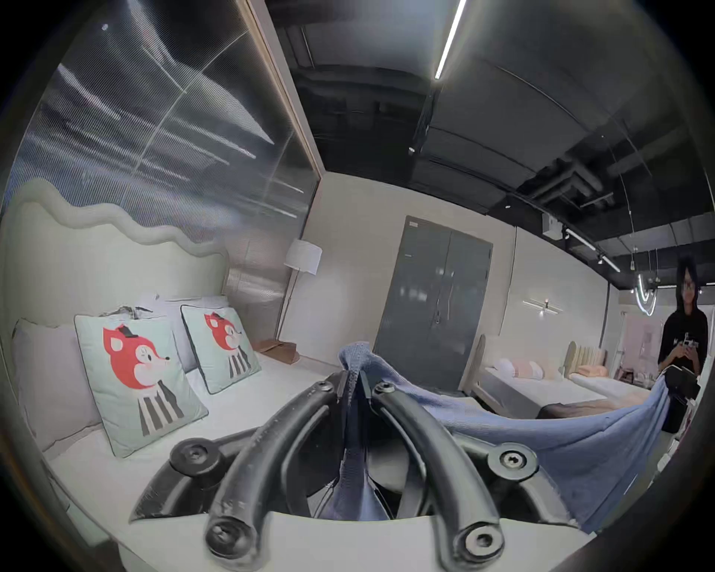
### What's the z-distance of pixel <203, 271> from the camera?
Approximately 3.6ft

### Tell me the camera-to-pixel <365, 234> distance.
Approximately 9.6ft

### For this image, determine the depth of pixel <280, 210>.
Approximately 6.8ft

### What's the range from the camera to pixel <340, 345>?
Approximately 9.3ft

